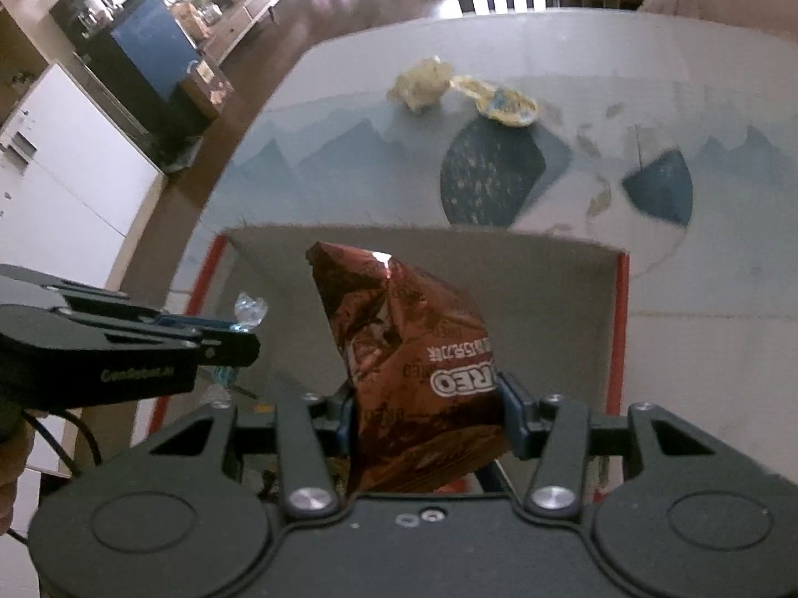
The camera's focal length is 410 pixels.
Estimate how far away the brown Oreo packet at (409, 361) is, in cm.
12.7
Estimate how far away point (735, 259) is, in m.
0.278
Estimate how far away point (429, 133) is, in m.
0.418
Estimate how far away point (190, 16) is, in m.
1.773
